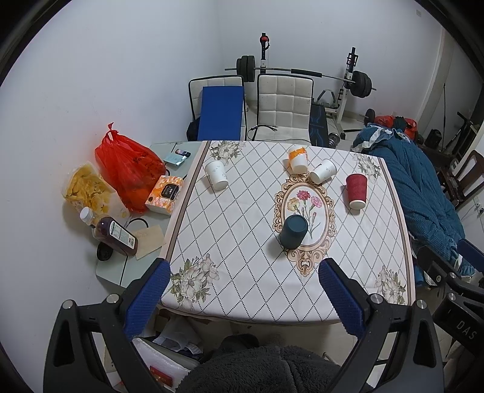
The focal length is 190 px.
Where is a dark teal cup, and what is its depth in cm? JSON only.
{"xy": [292, 232], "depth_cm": 45.4}
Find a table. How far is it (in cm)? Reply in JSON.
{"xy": [242, 242], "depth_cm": 55.1}
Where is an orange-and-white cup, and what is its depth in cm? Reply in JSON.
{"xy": [297, 158], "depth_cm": 63.8}
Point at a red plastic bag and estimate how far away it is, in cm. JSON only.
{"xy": [127, 163], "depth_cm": 54.4}
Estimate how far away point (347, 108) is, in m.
2.05
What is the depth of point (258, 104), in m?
1.21
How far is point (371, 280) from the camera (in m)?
0.45
